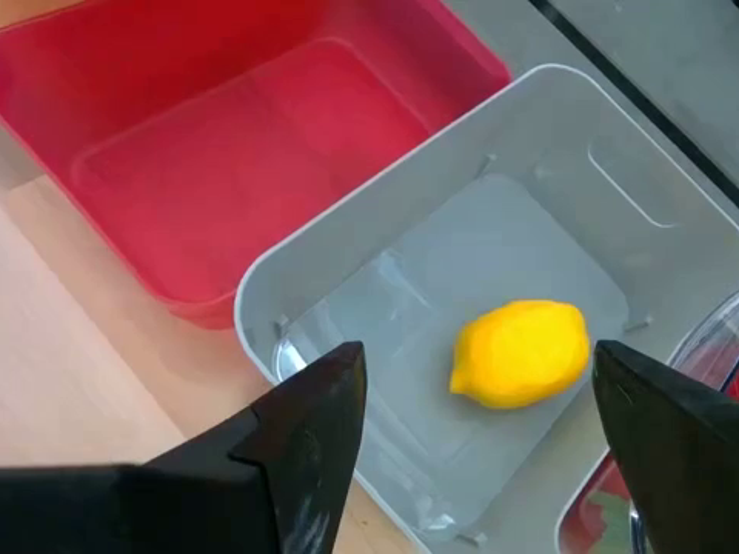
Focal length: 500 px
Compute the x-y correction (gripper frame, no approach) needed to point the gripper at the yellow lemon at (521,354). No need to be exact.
26 mm right / 49 mm down
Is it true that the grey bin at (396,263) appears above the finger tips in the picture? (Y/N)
Y
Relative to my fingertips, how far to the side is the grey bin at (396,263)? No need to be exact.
31 mm left
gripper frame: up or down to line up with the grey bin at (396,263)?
down
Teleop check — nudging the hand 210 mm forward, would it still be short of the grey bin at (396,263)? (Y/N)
N
